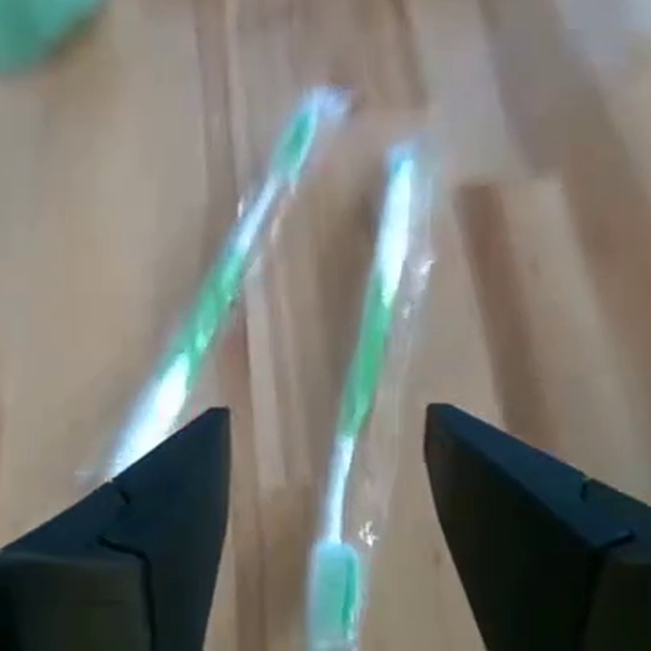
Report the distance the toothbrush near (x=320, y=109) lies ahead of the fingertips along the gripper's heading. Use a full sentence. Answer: Moving straight along its axis, the tool tip reaches the level of the toothbrush near (x=320, y=109) after 18 cm.
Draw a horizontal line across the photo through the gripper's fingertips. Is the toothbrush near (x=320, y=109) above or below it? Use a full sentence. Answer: The toothbrush near (x=320, y=109) appears above the gripper's fingertips in the photo.
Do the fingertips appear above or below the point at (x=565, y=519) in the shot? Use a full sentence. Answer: In the shot, the fingertips are above the point at (x=565, y=519).
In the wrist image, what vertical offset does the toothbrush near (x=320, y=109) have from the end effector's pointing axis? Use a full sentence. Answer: According to the wrist camera, the toothbrush near (x=320, y=109) sits relative to the claw's center line at 5 cm up.
